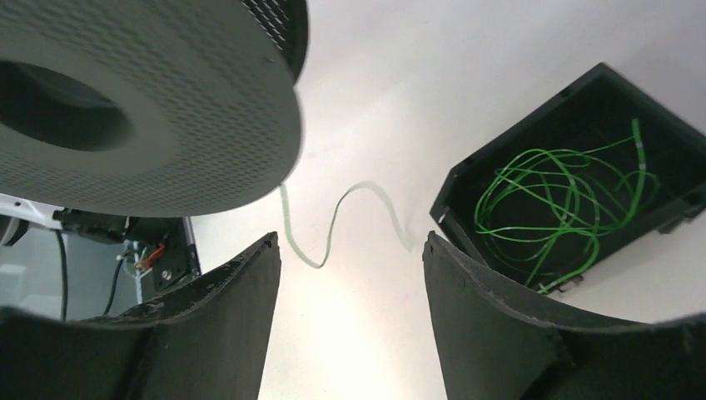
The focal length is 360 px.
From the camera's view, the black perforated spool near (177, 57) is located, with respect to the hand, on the left.
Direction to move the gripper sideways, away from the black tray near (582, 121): left.
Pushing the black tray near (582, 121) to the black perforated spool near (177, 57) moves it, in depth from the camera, closer
